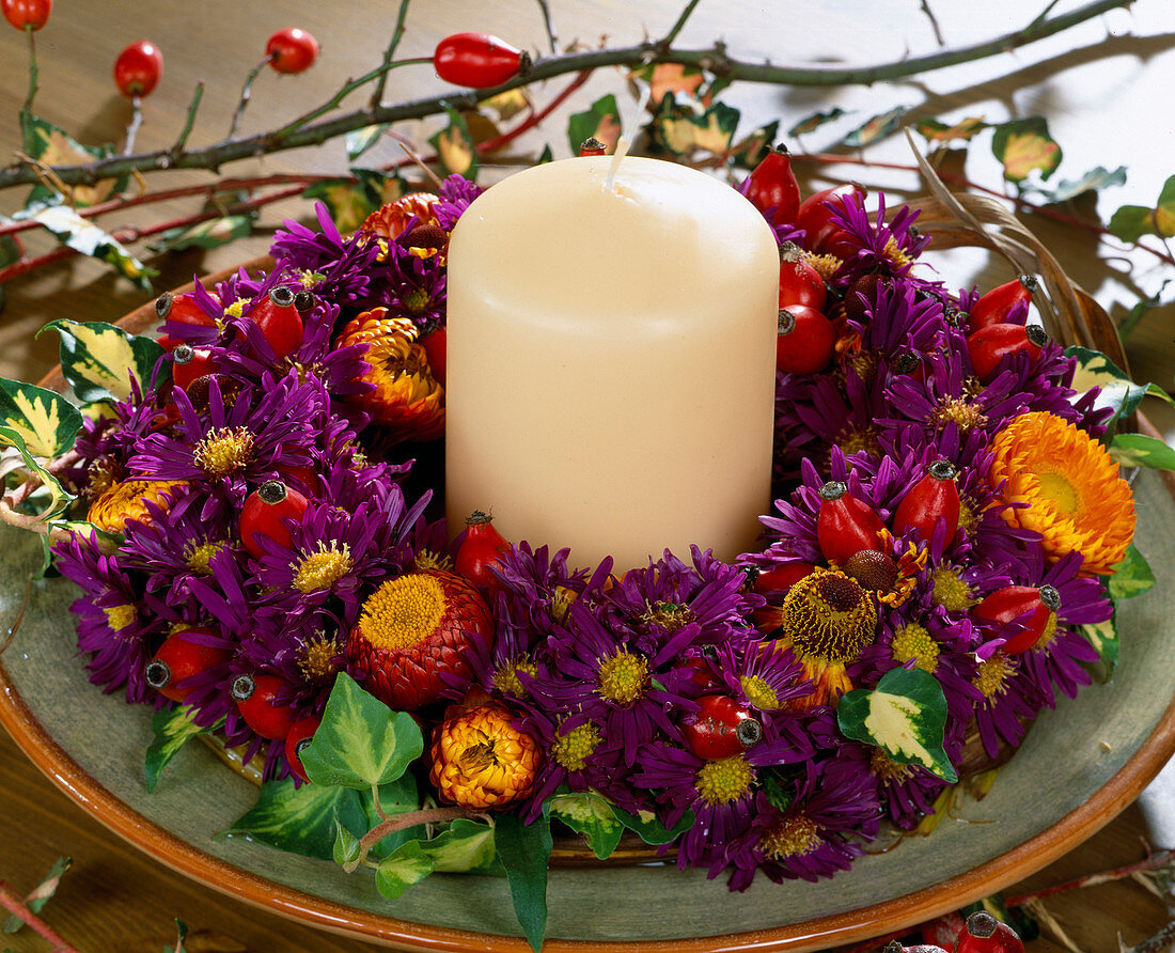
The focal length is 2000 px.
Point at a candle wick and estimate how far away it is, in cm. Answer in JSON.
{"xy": [625, 140], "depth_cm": 40.8}
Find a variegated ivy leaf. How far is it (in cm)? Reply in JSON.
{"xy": [105, 359], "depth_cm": 47.5}
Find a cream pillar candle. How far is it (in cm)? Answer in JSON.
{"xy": [611, 361], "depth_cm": 40.2}
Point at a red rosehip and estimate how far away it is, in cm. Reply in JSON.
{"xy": [479, 60], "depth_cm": 59.5}
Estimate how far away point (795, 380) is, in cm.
47.2
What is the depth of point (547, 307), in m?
0.401
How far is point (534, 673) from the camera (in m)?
0.400
